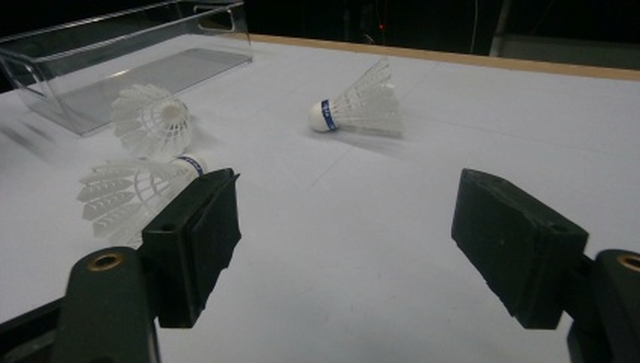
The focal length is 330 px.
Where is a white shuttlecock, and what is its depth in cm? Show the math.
Position in the image: (363, 109)
Edge pixels: (309, 115), (393, 95)
Size in the image = √((393 - 309)² + (115 - 95)²) = 86 px
Real size ≈ 7.2 cm
Depth = focal length · real size / size in the image = 330 · 7.2 / 86 = 27.6 cm
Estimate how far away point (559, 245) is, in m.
0.067
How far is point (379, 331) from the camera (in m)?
0.145
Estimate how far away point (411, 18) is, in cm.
164.4
